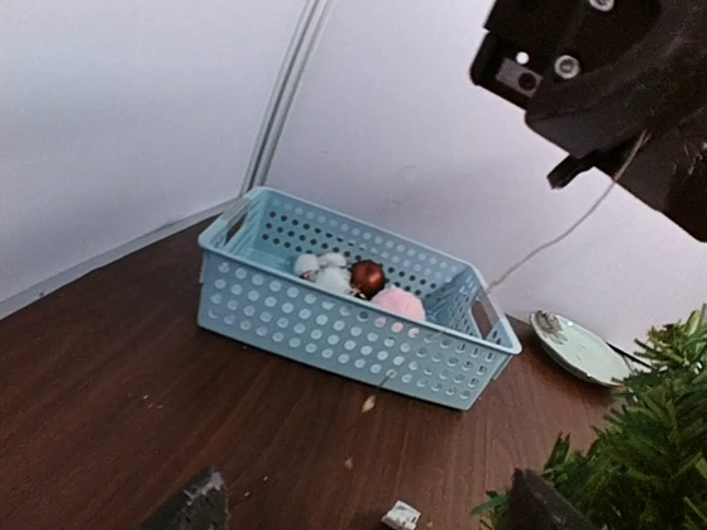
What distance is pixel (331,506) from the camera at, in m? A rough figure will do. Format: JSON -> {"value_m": 0.25}
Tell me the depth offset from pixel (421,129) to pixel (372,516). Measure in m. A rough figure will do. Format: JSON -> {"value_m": -0.43}
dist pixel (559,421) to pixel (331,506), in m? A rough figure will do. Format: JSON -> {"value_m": 0.31}
